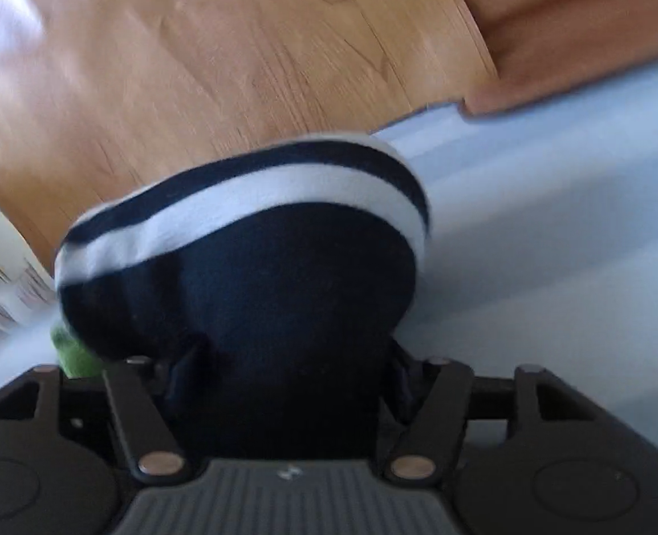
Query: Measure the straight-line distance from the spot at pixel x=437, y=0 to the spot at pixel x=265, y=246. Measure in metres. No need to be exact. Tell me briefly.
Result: It comes to 0.33 m.
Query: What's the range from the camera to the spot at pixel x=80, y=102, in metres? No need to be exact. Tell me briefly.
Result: I'd say 0.43 m.
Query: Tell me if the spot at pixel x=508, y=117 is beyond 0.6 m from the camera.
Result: no
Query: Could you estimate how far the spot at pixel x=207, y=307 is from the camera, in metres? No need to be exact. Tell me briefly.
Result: Estimated at 0.12 m.
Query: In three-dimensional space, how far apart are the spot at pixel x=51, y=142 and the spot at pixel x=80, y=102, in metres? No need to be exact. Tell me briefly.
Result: Just about 0.08 m.
